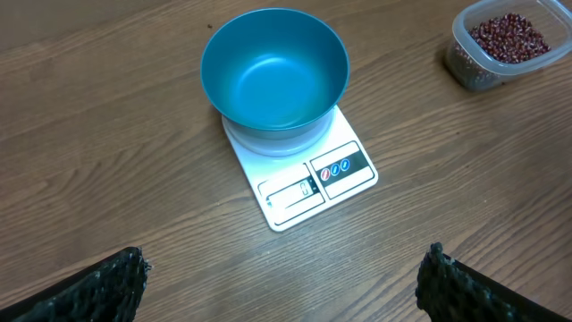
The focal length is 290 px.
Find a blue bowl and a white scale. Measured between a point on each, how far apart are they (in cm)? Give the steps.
Blue bowl: at (274, 63), depth ≈ 39.7 cm
White scale: at (310, 170), depth ≈ 36.6 cm
Offset across the image ≈ 15.2 cm
Depth offset = 39.7 - 36.6 = 3.1 cm
Total distance = √(offset across the image² + depth offset²) = √(15.2² + 3.1²) = 15.5 cm
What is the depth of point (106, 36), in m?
0.47
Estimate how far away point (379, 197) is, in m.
0.38
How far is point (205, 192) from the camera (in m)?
0.38
